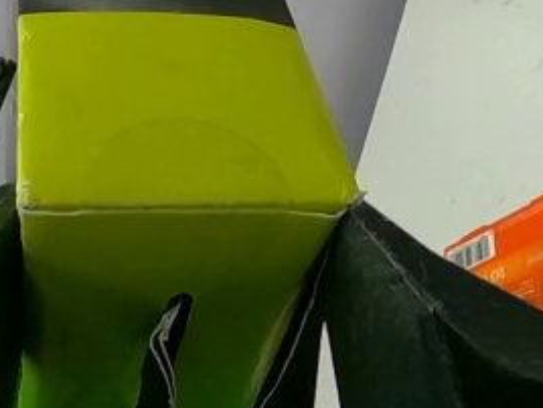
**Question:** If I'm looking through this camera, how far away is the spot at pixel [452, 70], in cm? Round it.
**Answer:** Approximately 64cm.

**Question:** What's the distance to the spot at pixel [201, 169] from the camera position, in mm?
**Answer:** Close to 122mm.

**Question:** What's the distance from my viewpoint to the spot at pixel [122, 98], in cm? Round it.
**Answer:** Depth: 13cm.

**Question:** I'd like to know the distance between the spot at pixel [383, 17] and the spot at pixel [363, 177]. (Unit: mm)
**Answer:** About 180mm, straight-line.

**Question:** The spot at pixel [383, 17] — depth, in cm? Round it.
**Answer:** Roughly 77cm from the viewpoint.

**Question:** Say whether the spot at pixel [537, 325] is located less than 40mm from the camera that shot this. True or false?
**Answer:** false

